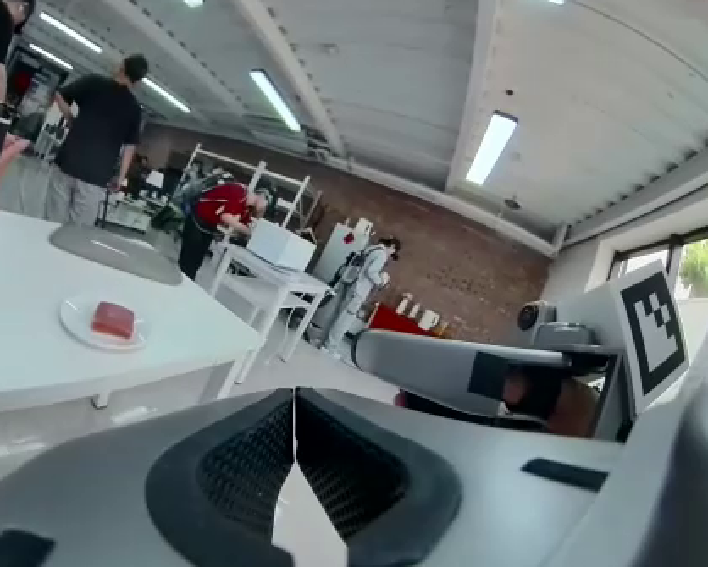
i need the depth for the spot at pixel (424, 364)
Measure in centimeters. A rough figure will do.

13

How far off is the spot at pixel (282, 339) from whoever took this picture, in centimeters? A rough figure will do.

254

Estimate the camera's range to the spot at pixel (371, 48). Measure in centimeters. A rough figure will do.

182

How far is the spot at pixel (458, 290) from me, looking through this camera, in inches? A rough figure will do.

149

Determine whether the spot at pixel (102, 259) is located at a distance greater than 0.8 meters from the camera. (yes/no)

no

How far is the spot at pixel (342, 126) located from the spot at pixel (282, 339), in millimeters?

3117

